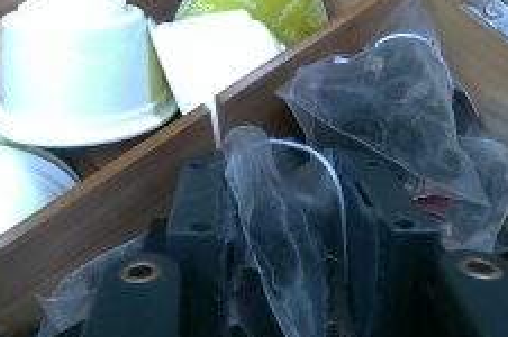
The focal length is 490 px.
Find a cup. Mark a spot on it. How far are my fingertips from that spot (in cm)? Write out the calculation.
Where the fingertips would meet: pixel (276, 183), depth ≈ 11.2 cm
Cup: pixel (84, 88), depth ≈ 12.2 cm
Forward = object depth − fingertip depth = 12.2 − 11.2 = 1.0 cm
Right of the fingertips ≈ -4.7 cm
Down from the fingertips ≈ -2.3 cm
Straight-line distance = √(forward² + right² + down²) = √(1.0² + (-4.7)² + (-2.3)²) = 5.3 cm
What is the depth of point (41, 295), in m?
0.106
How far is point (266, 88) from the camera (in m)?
0.112
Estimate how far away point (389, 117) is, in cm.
10.8
